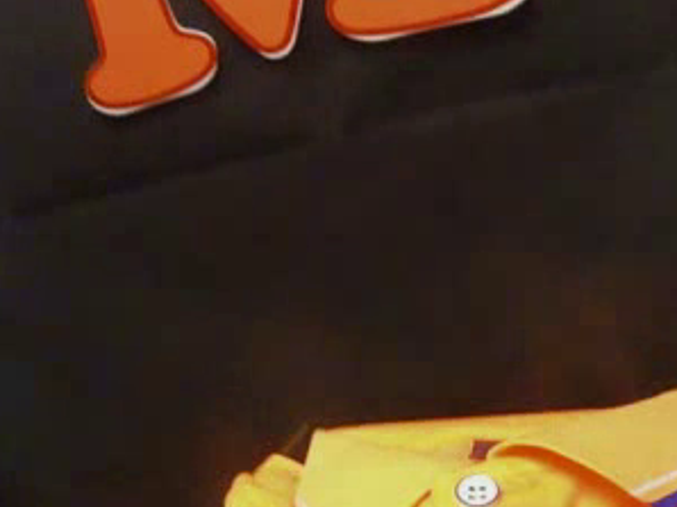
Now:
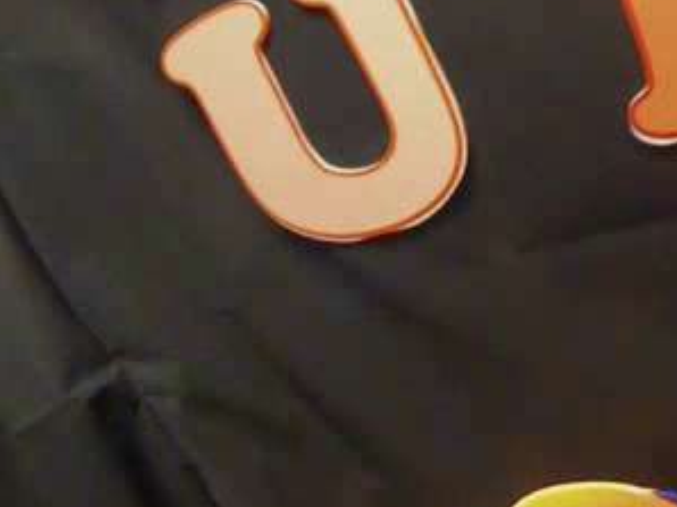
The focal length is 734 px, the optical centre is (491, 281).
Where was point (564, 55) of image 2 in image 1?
[37, 29]
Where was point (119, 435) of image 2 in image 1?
out of view
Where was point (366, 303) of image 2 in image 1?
out of view
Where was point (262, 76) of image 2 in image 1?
out of view
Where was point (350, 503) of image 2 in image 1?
out of view
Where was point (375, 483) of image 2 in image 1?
out of view
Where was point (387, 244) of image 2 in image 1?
out of view
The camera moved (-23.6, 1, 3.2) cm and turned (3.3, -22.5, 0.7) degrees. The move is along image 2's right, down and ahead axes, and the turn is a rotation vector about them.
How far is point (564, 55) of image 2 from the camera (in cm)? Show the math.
Same point in image 1: (37, 29)
Lens distortion: too large to triangulate
Estimated depth ≈ 59.5 cm
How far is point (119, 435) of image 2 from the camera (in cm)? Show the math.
Same point in image 1: out of view, so can't triangulate
Estimated depth ≈ 84.7 cm
